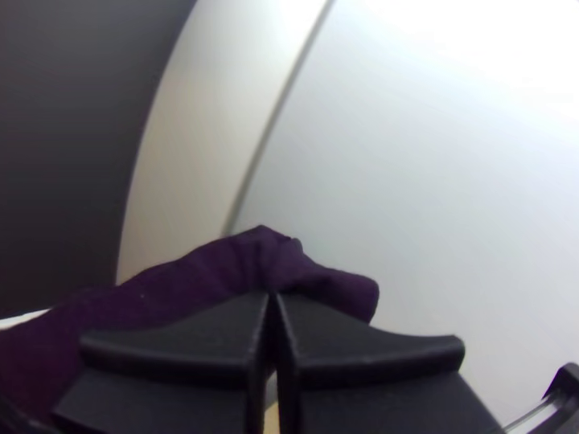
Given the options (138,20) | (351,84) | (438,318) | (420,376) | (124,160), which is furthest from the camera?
(124,160)

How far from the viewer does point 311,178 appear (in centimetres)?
60.3

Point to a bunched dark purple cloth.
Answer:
(170, 293)

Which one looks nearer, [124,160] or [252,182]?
[252,182]

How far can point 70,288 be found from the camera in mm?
946

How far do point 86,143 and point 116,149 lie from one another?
130mm

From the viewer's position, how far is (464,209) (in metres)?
0.437

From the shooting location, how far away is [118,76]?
70.9 cm

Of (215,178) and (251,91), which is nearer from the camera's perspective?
(251,91)

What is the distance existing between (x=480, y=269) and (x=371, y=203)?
0.841 feet

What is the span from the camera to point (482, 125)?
0.393m

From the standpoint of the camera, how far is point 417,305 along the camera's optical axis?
0.494m

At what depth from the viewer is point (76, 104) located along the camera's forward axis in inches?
25.22

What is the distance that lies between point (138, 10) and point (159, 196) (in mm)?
688

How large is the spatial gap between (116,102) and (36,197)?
1.447 ft

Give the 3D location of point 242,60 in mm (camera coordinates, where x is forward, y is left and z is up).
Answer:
(681, 125, 439)

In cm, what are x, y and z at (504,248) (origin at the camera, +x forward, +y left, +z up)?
(39.7, -39.9, -5.5)

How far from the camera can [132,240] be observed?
3.598 feet
